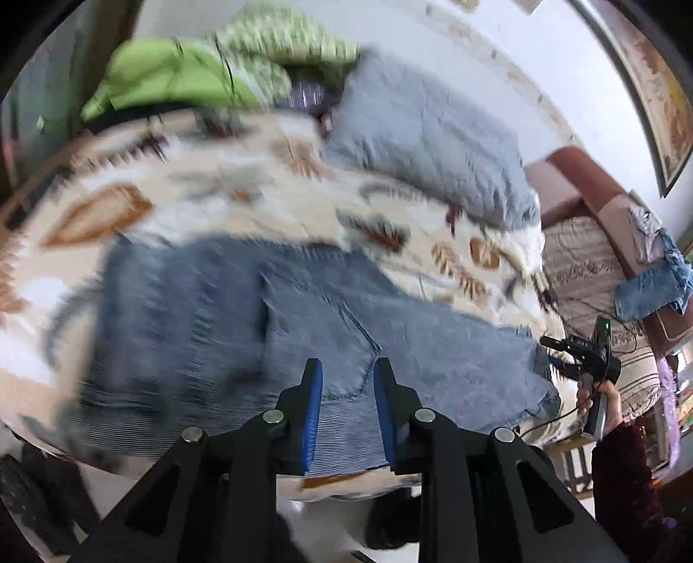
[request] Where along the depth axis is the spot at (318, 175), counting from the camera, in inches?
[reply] Approximately 17.9 in.
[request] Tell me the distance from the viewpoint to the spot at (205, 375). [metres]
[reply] The spot at (205, 375) sits about 0.166 m away.
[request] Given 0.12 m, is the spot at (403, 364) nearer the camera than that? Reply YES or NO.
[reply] NO
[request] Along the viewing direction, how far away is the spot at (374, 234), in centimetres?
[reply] Maybe 41.9 cm.
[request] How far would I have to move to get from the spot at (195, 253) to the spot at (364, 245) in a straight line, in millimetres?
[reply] Roughly 252 mm in a straight line.
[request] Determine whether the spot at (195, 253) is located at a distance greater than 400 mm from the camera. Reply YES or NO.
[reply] NO
